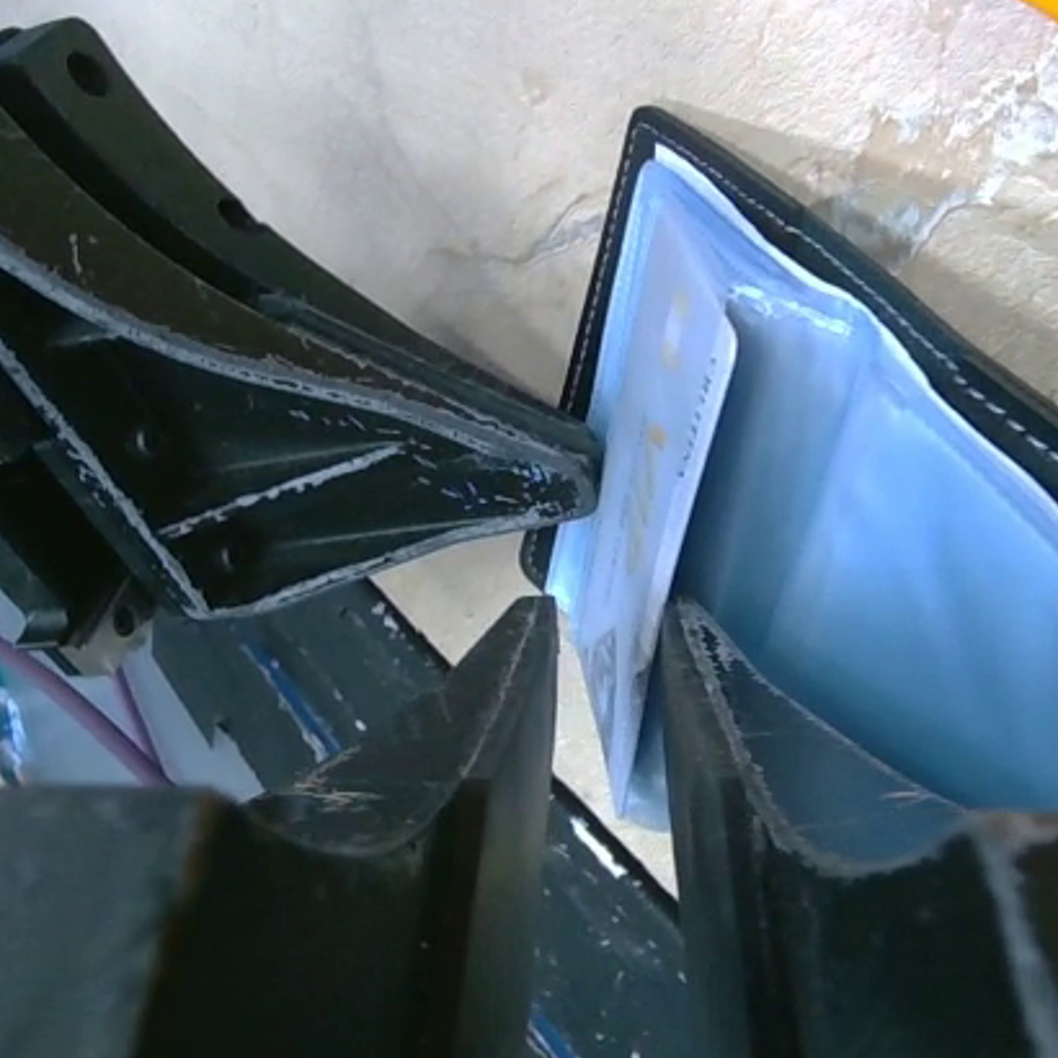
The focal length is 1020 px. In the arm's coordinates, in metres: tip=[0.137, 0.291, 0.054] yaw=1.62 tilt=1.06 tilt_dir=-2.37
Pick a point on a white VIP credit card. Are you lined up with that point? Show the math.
White VIP credit card: pixel (669, 352)
Where the gripper would land, going straight down: (668, 605)
Gap right in the picture ~ -0.008 m
Gap up in the picture ~ 0.038 m
Picture right, in the arm's axes = (cos(yaw), sin(yaw)) = (cos(1.62), sin(1.62)) = (-0.049, 0.999)
Picture up, in the arm's axes = (-sin(yaw), cos(yaw)) = (-0.999, -0.049)
Move = gap right * picture right + gap up * picture up = -0.008 * (-0.049, 0.999) + 0.038 * (-0.999, -0.049) = (-0.038, -0.010) m
Target = tip + move = (0.137, 0.291) + (-0.038, -0.010) = (0.099, 0.281) m
Length of the move = sqrt((-0.038)**2 + (-0.010)**2) = 0.039 m
Lined up (within 0.02 m)? 0.039 >= 0.02, so no
